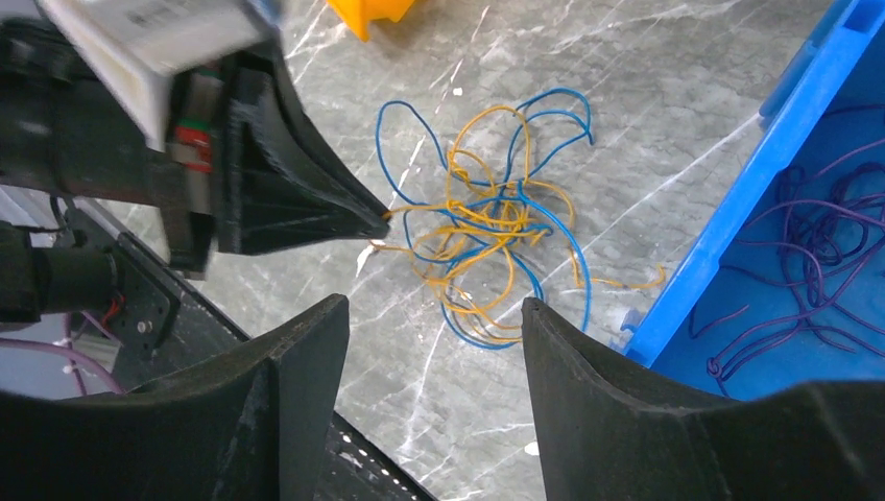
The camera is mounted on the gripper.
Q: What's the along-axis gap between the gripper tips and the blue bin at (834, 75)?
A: ~5.3cm.
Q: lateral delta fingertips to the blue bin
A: Right: 12.8cm.
